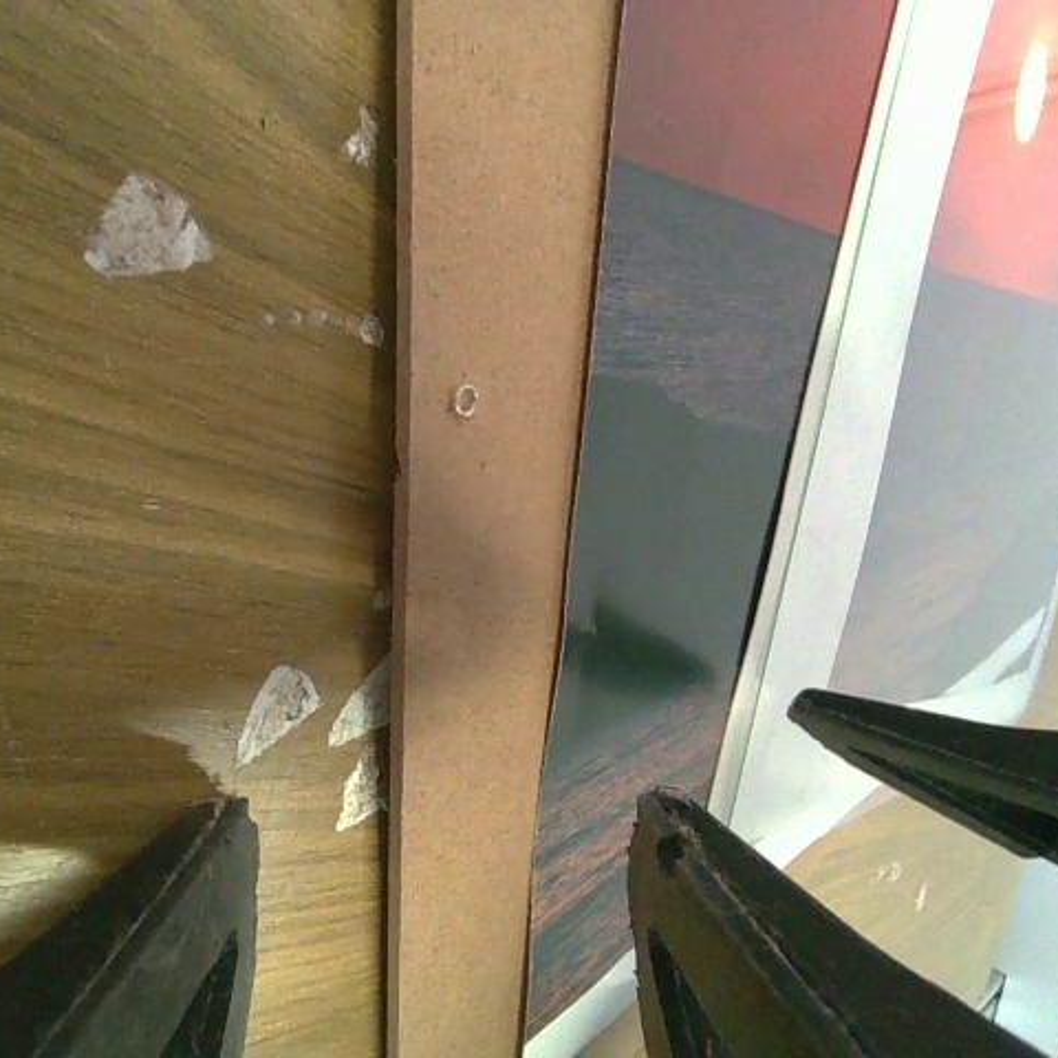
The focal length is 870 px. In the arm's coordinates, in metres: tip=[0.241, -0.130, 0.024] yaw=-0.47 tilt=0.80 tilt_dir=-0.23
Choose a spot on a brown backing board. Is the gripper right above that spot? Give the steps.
Brown backing board: pixel (505, 82)
Spot straight below the gripper: (340, 788)
Error right in the picture ≈ 0.025 m
Error up in the picture ≈ 0.083 m
Picture right, in the arm's axes = (cos(yaw), sin(yaw)) = (cos(-0.47), sin(-0.47)) = (0.892, -0.453)
Picture up, in the arm's axes = (-sin(yaw), cos(yaw)) = (0.453, 0.892)
Move = error right × picture right + error up × picture up = 0.025 × (0.892, -0.453) + 0.083 × (0.453, 0.892) = (0.060, 0.063) m
Target = tip + move = (0.241, -0.130) + (0.060, 0.063) = (0.301, -0.067) m
Length of the move = √(0.060² + 0.063²) = 0.087 m
Lined up (within 0.02 m)? 0.087 ≥ 0.02, so no
